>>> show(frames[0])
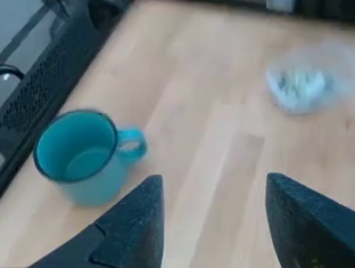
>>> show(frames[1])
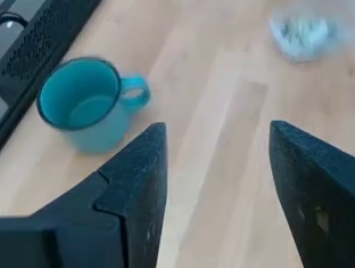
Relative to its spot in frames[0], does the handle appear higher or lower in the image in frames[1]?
Higher
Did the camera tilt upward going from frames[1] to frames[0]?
Yes
